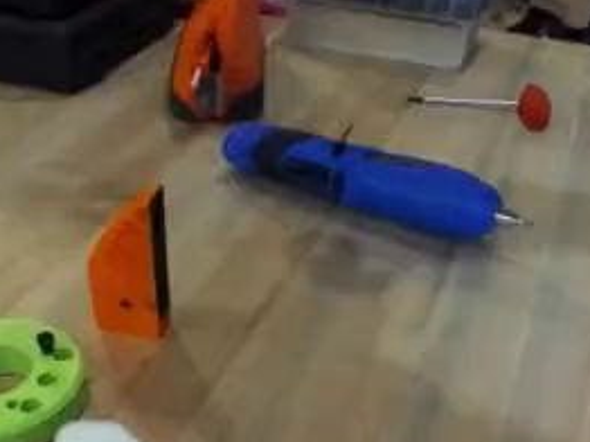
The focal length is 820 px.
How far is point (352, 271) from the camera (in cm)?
52.0
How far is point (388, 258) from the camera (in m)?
0.534
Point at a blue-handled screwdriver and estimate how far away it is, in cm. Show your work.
Pixel: (408, 190)
Edge pixels: (225, 135), (523, 224)
Apparent size = sqrt((523 - 225)**2 + (224 - 135)**2) = 311 px
True size ~ 22.3 cm
Depth = focal length * true size / apparent size = 820 * 22.3 / 311 = 58.8 cm
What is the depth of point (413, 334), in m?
0.471
